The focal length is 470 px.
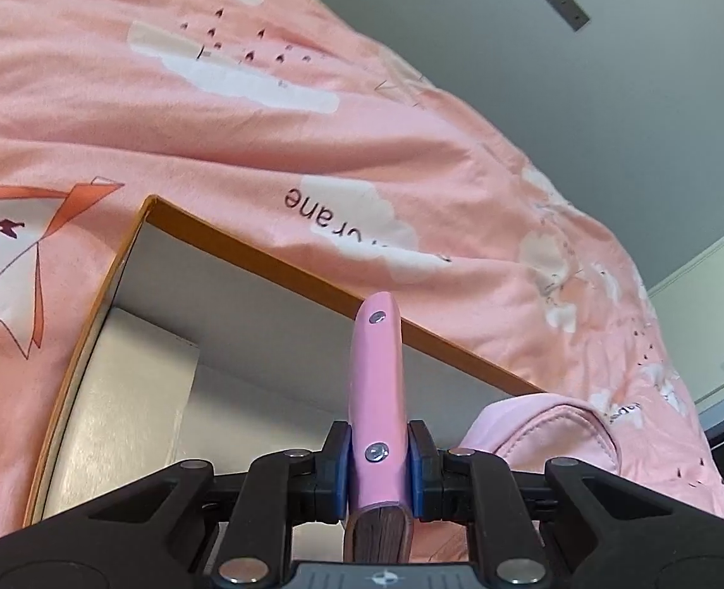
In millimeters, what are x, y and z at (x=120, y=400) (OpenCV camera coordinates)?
(-124, 53, 215)

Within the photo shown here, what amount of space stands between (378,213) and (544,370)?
289 mm

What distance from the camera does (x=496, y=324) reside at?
0.470 meters

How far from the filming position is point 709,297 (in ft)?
6.576

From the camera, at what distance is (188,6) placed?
502 millimetres

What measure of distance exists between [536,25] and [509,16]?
11.7 cm

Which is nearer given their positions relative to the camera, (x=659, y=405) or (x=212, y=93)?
(x=212, y=93)

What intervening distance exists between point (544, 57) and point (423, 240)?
5.477 ft

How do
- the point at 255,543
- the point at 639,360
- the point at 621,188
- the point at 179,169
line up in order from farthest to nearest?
the point at 621,188 → the point at 639,360 → the point at 179,169 → the point at 255,543

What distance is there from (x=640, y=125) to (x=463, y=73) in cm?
86.2

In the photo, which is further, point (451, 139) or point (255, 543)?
point (451, 139)

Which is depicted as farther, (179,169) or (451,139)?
(451,139)

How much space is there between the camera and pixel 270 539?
0.065 meters

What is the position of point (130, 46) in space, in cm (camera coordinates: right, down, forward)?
(-20.1, -21.6, 33.3)

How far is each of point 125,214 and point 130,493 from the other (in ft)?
0.789

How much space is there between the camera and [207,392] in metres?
0.278

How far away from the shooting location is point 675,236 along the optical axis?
2.139 metres

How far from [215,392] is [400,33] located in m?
1.794

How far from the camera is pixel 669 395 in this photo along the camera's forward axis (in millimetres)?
884

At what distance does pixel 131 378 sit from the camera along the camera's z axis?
226 mm

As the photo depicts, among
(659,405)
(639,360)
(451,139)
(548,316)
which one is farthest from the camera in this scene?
(639,360)

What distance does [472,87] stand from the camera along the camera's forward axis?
1802mm

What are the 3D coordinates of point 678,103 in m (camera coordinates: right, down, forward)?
(1.435, -0.906, 1.684)
